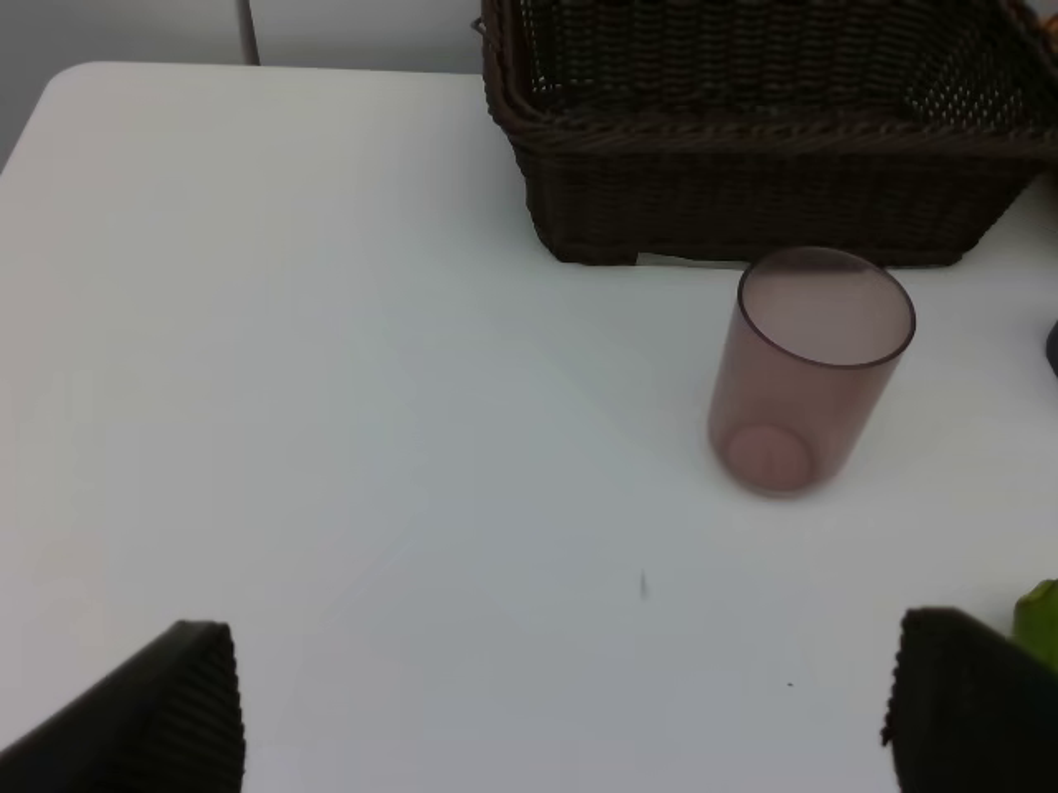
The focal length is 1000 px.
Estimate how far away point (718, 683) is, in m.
0.388
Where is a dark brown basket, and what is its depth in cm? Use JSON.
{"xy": [739, 131], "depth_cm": 45.9}
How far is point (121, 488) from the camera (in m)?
0.431
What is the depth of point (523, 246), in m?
0.547
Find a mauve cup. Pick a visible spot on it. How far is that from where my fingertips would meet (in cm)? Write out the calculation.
Where the fingertips would meet: at (565, 647), depth ≈ 12.4 cm
Mauve cup: at (820, 331), depth ≈ 42.4 cm
Ahead = object depth - fingertip depth = 42.4 - 12.4 = 30.0 cm
Right of the fingertips ≈ 11.6 cm
Down from the fingertips ≈ -6.0 cm
Straight-line distance = sqrt(ahead^2 + right^2 + down^2) = sqrt(30.0^2 + 11.6^2 + (-6.0)^2) = 32.7 cm
